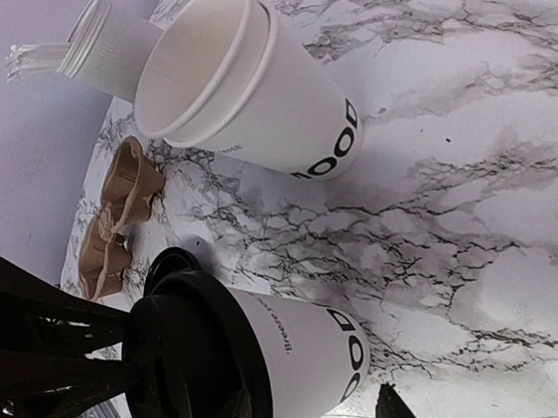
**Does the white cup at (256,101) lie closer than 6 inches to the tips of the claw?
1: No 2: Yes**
2

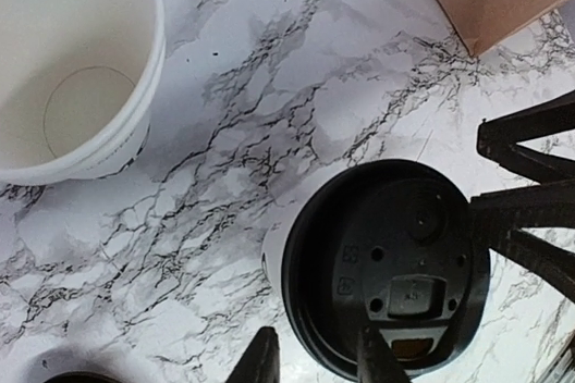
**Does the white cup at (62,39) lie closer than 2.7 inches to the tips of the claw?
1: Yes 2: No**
2

